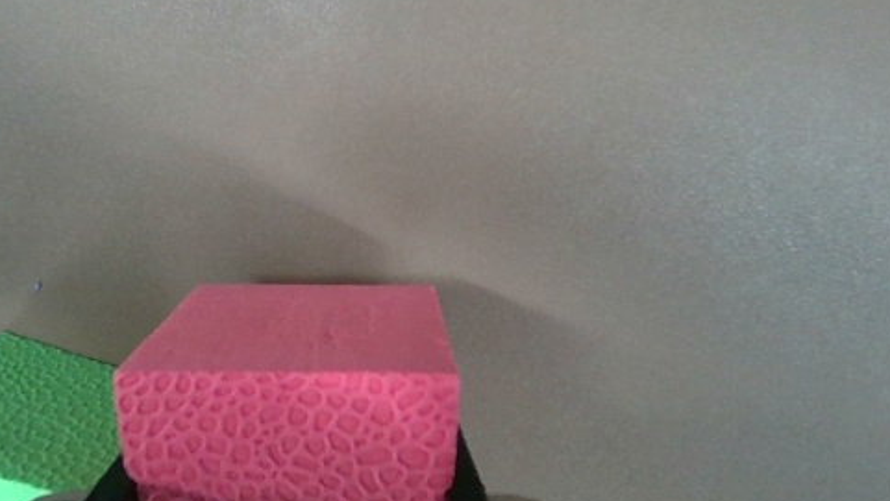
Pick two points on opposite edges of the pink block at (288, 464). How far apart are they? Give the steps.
True span ≈ 5.9 cm
Edges: (126, 464), (452, 464)
Apparent span = 452 − 126 = 326 px
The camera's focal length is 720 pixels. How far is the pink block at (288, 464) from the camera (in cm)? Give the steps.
Depth = focal length × true span ÷ apparent span = 720 × 5.9 ÷ 326 = 13.0 cm
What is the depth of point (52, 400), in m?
0.196
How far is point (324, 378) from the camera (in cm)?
12.6
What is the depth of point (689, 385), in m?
0.201
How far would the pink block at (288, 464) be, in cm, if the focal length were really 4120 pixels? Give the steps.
Depth = focal length × true span ÷ apparent span = 4120 × 5.9 ÷ 326 = 74.6 cm
